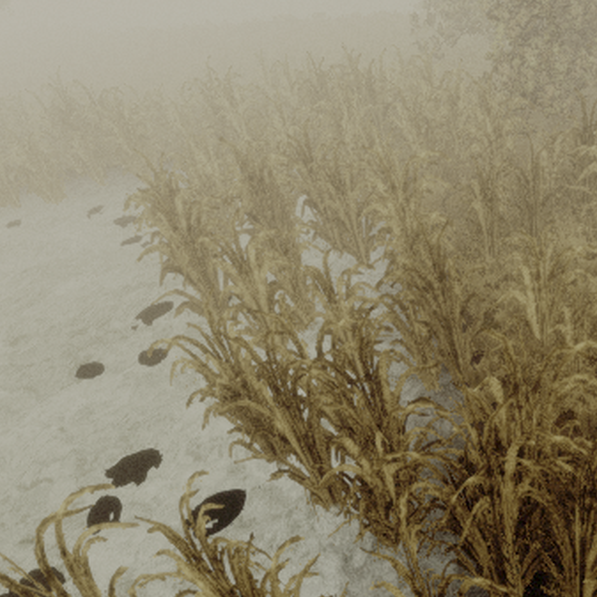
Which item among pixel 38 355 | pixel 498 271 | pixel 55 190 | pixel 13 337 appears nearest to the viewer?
pixel 498 271

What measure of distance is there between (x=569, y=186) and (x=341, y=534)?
16.8 feet

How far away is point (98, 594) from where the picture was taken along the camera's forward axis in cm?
378

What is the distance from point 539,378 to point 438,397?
7.69 feet

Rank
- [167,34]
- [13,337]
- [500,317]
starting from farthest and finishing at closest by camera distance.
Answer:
1. [167,34]
2. [13,337]
3. [500,317]

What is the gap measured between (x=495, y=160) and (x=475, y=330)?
121 inches

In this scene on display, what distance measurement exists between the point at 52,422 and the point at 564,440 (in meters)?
6.29

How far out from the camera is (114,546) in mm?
5491

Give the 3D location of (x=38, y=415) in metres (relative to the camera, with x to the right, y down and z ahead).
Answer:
(-3.11, 1.46, 7.52)

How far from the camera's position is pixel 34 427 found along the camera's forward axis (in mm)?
7336

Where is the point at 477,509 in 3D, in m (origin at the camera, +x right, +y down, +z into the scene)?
(1.05, 1.24, 3.13)

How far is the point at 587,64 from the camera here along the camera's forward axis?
9342 mm

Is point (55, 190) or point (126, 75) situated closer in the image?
point (55, 190)

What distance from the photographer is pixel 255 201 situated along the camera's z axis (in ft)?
25.7

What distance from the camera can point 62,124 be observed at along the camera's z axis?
14302 millimetres

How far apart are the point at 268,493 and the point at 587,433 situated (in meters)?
2.98

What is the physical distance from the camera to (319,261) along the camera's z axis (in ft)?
28.8

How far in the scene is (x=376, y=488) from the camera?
3.90 metres

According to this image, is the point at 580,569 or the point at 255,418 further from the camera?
the point at 255,418

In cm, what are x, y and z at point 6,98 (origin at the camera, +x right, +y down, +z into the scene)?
(-730, -508, 1639)

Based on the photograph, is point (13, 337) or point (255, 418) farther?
point (13, 337)
